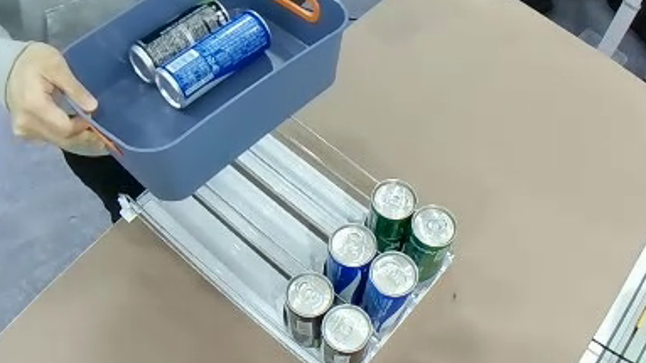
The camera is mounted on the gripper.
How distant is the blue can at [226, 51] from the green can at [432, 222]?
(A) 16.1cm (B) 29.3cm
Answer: B
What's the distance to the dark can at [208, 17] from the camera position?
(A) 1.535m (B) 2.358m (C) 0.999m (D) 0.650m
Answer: D
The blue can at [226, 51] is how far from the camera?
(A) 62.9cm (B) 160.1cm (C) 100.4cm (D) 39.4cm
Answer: A
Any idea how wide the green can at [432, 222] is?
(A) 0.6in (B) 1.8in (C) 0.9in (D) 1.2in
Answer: B
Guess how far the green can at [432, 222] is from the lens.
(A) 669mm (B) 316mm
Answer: A
